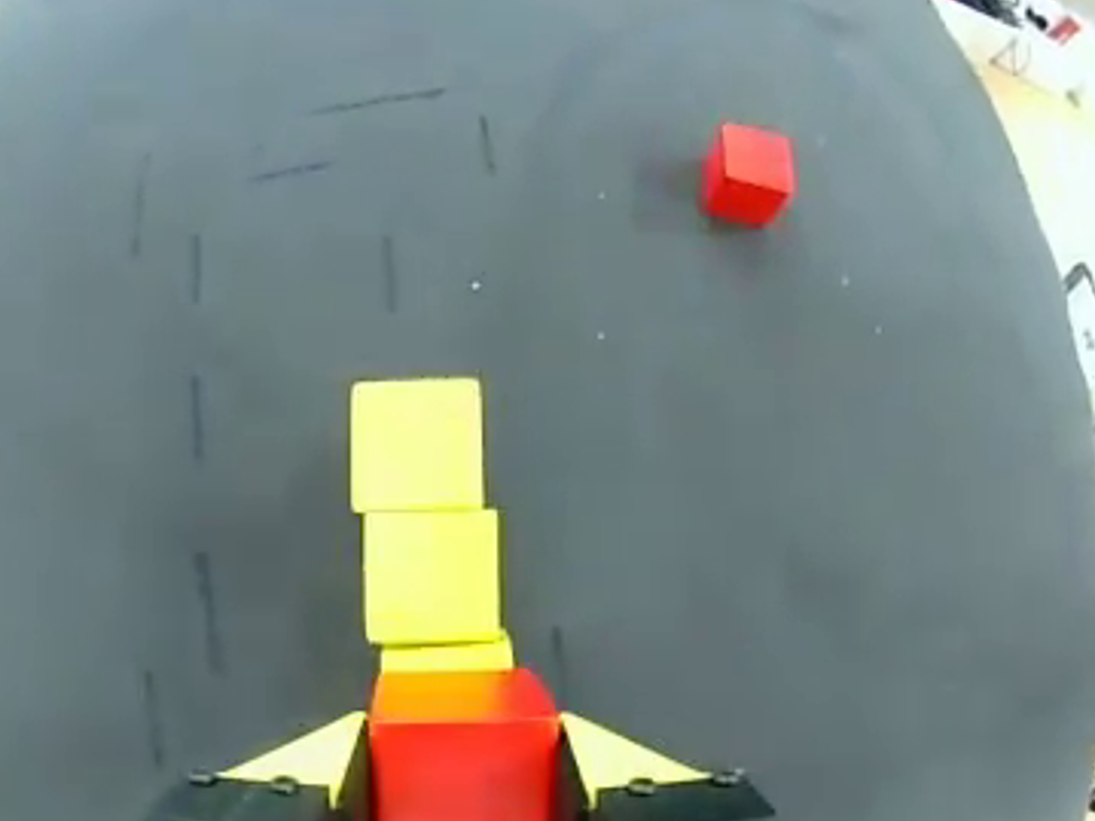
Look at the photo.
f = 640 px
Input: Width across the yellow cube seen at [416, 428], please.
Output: 30 millimeters
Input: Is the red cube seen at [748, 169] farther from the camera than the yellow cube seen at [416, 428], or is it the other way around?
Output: the red cube
